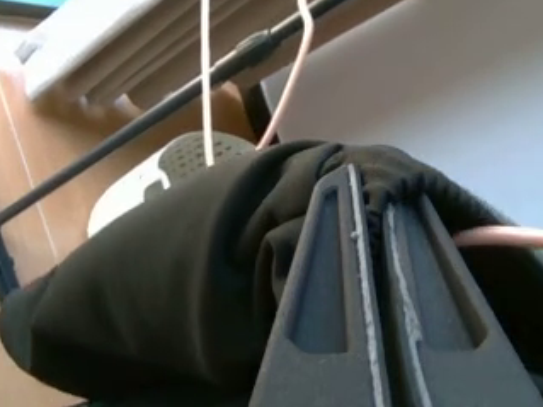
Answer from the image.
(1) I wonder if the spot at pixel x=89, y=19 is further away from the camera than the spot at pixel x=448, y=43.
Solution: No
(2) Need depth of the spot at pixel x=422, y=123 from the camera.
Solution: It's about 5.2ft away.
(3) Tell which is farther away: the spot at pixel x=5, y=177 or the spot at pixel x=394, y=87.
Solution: I think the spot at pixel x=394, y=87.
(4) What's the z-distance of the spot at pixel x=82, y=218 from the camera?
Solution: It's 4.5ft away.
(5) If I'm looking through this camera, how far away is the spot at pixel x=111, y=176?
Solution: The spot at pixel x=111, y=176 sits about 4.8ft away.
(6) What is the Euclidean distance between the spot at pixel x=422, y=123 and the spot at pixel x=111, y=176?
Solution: Roughly 2.9ft in a straight line.
